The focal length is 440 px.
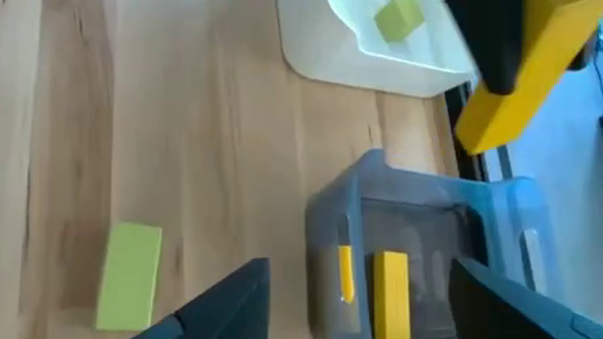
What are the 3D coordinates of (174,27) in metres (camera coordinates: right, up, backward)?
(-0.094, 0.106, -0.342)

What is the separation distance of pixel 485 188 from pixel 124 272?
0.298 metres

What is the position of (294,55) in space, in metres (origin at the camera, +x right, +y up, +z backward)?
(-0.005, 0.094, -0.373)

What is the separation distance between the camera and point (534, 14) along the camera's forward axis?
17.8 centimetres

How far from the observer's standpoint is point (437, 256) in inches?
15.74

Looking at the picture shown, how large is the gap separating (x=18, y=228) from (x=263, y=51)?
22.2cm

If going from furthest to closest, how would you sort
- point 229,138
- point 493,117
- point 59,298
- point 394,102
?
point 394,102 > point 229,138 > point 59,298 > point 493,117

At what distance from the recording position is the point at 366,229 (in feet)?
1.209

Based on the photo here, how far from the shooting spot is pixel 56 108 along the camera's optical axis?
0.283m

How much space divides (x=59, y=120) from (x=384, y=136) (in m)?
0.265

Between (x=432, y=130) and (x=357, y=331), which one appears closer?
(x=357, y=331)

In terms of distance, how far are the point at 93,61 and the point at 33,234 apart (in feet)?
0.394

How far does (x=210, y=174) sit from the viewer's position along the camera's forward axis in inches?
12.50

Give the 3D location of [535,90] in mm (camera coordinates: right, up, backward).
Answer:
(113, 38, -209)

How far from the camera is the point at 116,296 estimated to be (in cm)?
24.9

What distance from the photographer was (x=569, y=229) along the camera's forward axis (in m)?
2.041

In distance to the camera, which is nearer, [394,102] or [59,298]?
[59,298]

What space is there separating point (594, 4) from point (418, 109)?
0.919 ft

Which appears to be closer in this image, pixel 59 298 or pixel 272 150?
pixel 59 298

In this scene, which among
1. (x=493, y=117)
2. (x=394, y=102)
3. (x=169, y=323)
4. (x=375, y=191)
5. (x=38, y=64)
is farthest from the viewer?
(x=394, y=102)

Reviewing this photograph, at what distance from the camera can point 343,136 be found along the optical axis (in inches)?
15.37

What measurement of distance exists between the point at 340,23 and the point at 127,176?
17.8 cm

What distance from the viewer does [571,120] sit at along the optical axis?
2.374 metres
